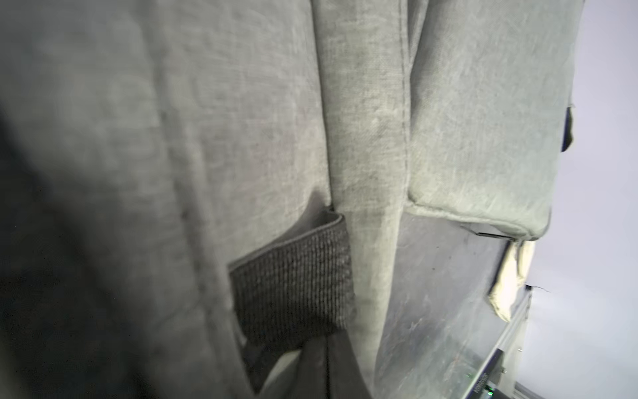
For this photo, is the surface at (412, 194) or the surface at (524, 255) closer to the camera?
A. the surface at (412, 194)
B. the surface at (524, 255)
A
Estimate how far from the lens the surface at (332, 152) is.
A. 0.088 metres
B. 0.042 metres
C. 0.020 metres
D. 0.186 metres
A
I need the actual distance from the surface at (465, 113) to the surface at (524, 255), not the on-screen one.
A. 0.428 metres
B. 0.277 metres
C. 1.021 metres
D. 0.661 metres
A
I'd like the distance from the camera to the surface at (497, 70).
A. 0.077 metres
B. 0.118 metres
B
